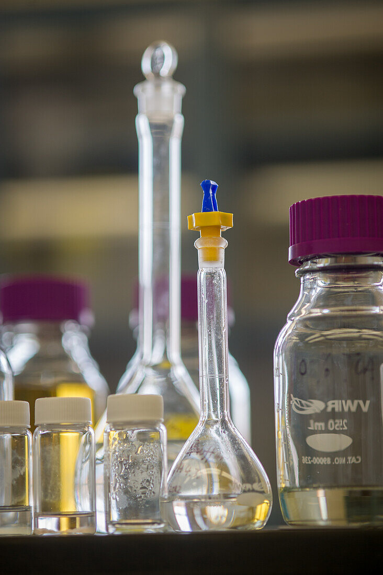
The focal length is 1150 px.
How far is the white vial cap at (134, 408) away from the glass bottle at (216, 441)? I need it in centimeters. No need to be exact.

4 centimeters

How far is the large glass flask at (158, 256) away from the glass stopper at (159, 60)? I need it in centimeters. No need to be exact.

11 centimeters

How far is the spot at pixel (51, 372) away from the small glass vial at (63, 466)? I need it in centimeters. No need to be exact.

13 centimeters

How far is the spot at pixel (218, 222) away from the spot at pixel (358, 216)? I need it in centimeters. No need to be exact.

6 centimeters

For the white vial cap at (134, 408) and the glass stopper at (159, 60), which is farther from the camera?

The glass stopper

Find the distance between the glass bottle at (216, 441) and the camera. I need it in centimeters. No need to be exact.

49 centimeters

